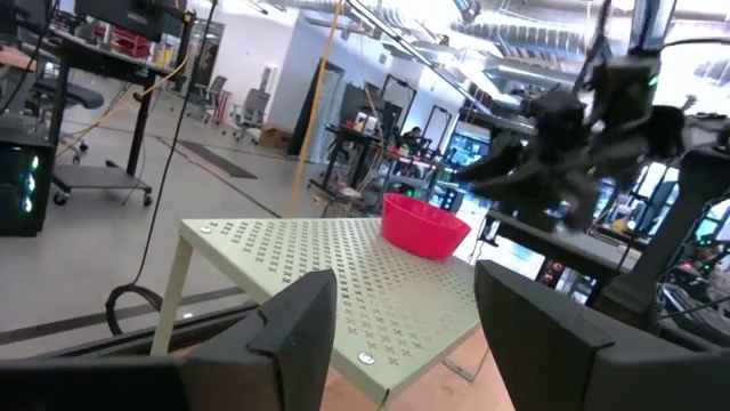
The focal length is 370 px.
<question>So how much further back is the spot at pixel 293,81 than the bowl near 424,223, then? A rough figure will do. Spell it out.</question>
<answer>Four hundred eighty-three centimetres</answer>
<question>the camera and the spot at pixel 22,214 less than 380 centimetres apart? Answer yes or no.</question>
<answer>Yes</answer>
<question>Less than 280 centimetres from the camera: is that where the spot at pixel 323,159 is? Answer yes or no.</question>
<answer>No</answer>
